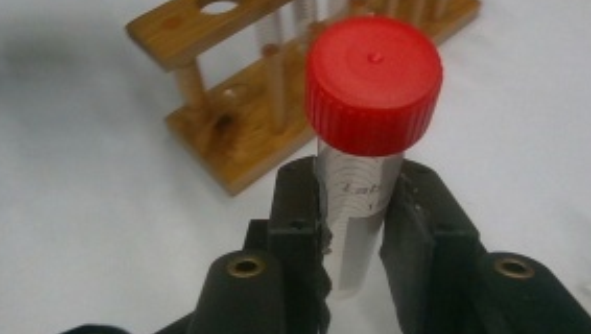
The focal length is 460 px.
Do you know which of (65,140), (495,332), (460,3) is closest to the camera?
(495,332)

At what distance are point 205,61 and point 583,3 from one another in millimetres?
301

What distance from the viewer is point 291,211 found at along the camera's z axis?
8.0 centimetres

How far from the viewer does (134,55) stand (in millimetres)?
338

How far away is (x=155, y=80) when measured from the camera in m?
0.32

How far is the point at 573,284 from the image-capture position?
0.22 meters

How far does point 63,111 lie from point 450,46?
274 millimetres

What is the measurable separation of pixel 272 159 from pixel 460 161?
112 mm

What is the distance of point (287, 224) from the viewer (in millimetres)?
76

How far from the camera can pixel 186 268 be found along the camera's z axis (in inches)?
9.30

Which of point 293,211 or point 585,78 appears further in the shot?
point 585,78

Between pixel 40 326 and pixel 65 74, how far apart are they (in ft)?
0.60

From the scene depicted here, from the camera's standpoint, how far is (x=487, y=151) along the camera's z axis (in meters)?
0.27

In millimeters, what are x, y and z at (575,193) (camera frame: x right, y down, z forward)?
(160, 15, 253)

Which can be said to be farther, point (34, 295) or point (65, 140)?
point (65, 140)

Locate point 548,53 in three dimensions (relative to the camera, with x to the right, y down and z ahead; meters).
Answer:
(0.183, -0.082, 0.322)

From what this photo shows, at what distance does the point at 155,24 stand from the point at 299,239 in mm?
179

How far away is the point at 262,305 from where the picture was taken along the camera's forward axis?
62 millimetres

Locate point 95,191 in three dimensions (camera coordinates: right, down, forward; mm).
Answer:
(-117, 14, 268)

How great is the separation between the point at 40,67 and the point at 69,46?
2.7 cm

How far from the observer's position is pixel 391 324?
0.705ft

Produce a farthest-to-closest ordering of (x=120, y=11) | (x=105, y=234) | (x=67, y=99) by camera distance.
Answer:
1. (x=120, y=11)
2. (x=67, y=99)
3. (x=105, y=234)
